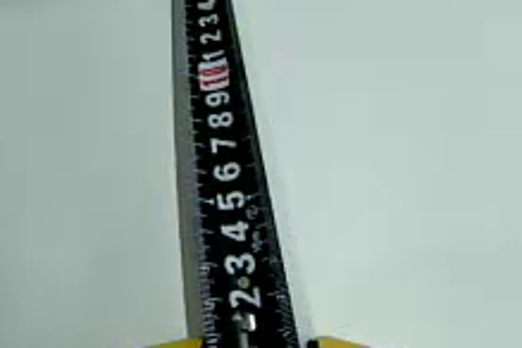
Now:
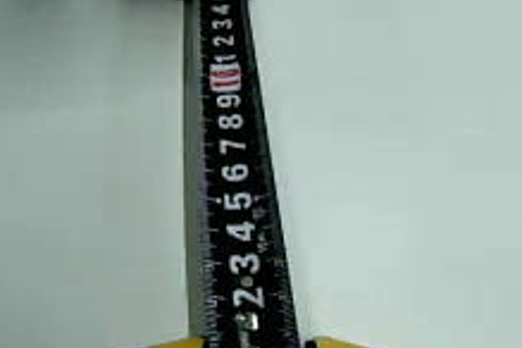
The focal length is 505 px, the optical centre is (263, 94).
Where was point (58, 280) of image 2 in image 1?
[65, 120]
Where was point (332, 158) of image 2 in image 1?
[288, 28]
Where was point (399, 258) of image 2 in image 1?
[345, 98]
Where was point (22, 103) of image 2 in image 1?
[34, 1]
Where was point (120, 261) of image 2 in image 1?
[116, 102]
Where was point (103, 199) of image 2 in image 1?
[103, 60]
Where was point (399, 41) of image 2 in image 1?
out of view
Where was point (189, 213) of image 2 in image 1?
[172, 67]
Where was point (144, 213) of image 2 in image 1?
[136, 68]
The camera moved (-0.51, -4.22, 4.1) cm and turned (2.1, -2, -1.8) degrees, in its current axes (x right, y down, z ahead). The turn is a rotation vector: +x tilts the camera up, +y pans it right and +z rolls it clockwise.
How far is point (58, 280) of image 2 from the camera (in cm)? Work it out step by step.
In image 1: (65, 120)
Lens distortion: too large to triangulate
Depth ≈ 13.6 cm
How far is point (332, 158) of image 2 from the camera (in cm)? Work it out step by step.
In image 1: (288, 28)
Lens distortion: small
Without the rotation = (288, 28) rotated by (-2.1, 2, 1.8) degrees = (307, 48)
Parallax in y = 48 − 158 = -110 px
Pixels from centre = 48 − 94 = -46 px
Depth = (focal length × move down − pixels from centre × move ahead) ÷ parallax = (505 × (-4.22) − (-46) × 4.1) ÷ (-110) = (-2131.1 − (-188.6)) ÷ (-110) = -1942.5 ÷ (-110) = 17.7 cm
